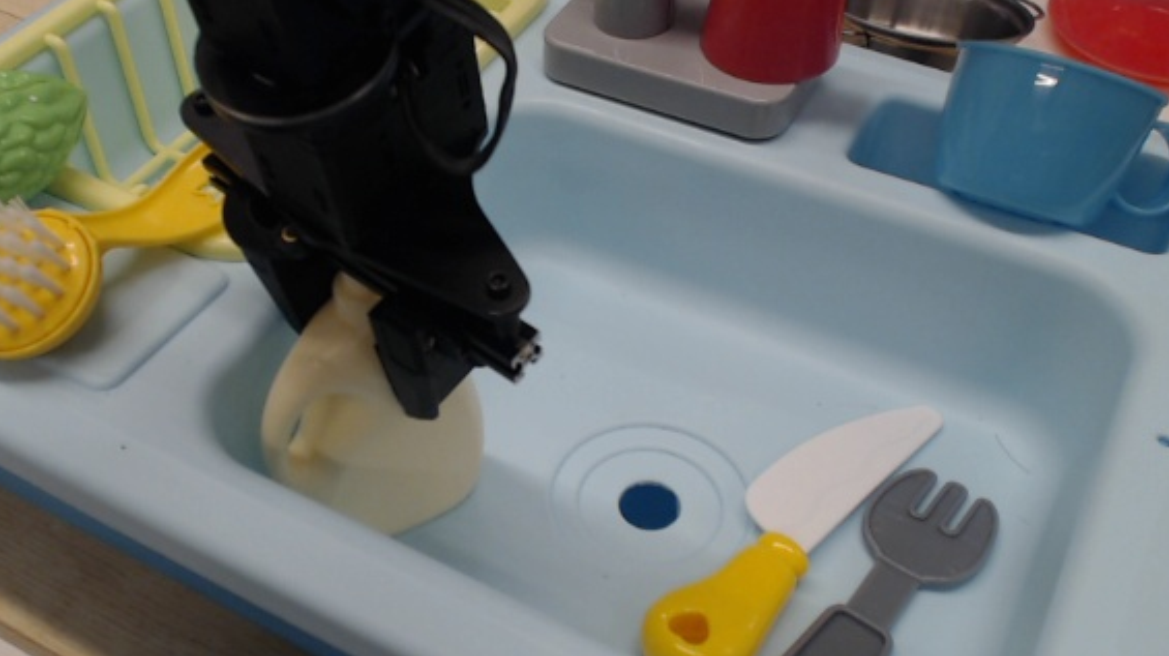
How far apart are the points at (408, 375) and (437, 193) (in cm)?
4.4
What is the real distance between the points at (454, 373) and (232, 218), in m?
0.067
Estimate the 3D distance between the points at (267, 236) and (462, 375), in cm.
6.1
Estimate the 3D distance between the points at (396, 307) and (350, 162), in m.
0.038
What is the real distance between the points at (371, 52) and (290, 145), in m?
0.027
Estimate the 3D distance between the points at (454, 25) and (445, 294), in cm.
5.5
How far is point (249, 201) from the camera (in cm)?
29.9
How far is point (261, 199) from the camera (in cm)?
29.8
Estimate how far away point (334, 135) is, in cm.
24.4
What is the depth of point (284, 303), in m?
0.319
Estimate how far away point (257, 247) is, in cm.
30.0
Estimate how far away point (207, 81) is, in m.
0.237
